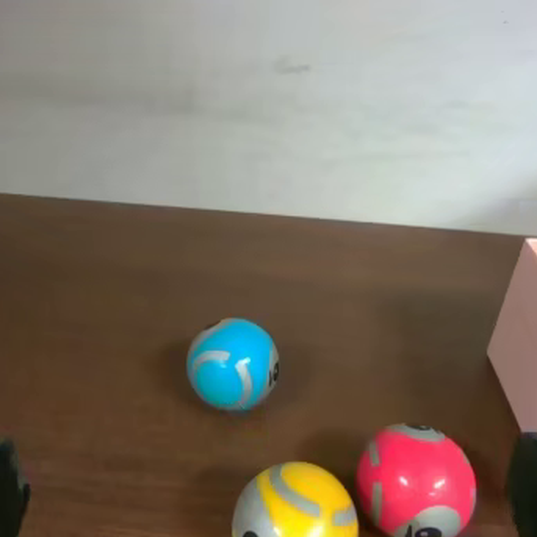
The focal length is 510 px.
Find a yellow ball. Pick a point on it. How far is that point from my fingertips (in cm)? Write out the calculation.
Where the fingertips would meet: pixel (265, 463), depth ~ 9.5 cm
Yellow ball: pixel (295, 526), depth ~ 21.8 cm
Ahead = object depth - fingertip depth = 21.8 - 9.5 = 12.3 cm
Right of the fingertips ~ 1.2 cm
Down from the fingertips ~ 7.1 cm
Straight-line distance = sqrt(ahead**2 + right**2 + down**2) = sqrt(12.3**2 + 1.2**2 + 7.1**2) = 14.3 cm
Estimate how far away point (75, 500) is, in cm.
28.1
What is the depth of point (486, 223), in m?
0.619
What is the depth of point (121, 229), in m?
0.585
